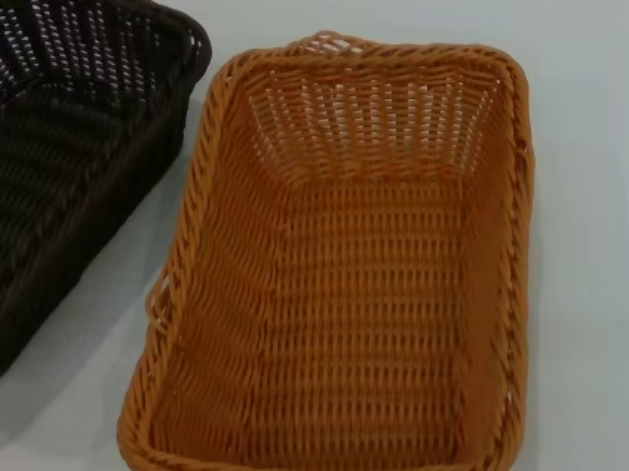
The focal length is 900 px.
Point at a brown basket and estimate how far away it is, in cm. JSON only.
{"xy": [341, 291], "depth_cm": 54.7}
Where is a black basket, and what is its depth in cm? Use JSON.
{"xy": [43, 141], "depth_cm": 62.9}
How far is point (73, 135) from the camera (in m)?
0.628
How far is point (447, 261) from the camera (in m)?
0.551
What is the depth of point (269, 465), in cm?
49.1
